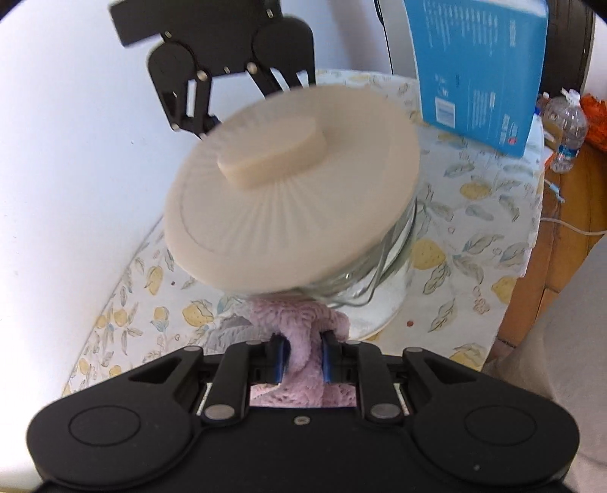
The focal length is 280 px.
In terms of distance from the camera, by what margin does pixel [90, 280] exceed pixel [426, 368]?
Around 29.0 centimetres deeper.
